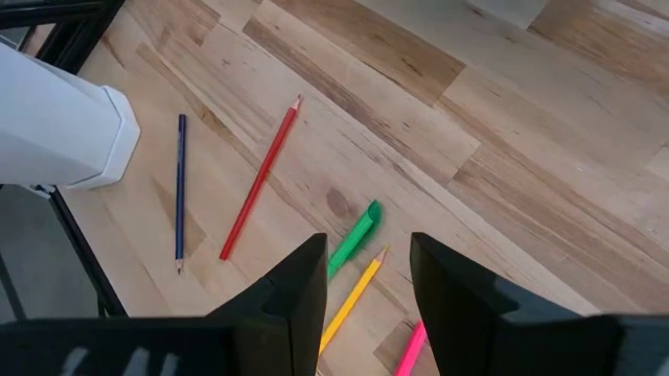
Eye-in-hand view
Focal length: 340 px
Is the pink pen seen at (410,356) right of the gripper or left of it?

I'm going with right.

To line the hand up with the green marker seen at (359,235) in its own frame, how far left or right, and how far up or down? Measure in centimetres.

You'd move 0.4 centimetres right and 7.3 centimetres down.

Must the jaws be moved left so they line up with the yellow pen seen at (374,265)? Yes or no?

No

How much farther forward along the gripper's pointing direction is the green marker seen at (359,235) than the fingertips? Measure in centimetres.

Close to 14.5 centimetres.

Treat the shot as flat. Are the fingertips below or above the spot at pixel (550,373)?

In the shot, the fingertips are above the spot at pixel (550,373).

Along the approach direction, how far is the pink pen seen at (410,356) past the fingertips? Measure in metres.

It's 0.091 metres.

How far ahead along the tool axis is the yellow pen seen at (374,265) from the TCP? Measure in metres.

0.134 metres forward.

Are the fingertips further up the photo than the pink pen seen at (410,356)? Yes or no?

Yes.

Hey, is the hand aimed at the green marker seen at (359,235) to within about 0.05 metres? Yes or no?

No

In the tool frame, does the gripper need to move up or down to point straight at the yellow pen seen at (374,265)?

It's down.

